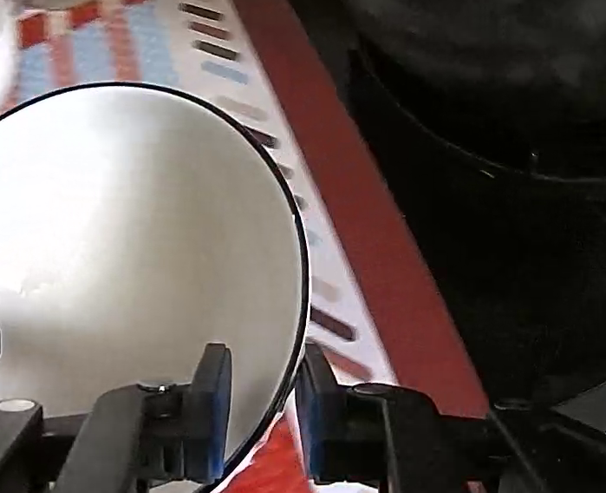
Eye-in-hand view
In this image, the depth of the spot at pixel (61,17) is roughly 13.5 inches.
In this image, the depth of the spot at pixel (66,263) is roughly 6.7 inches.
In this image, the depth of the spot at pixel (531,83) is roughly 8.8 inches.
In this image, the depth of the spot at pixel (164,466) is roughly 3.8 inches.
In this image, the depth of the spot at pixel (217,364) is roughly 4.6 inches.
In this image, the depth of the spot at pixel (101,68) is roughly 12.4 inches.
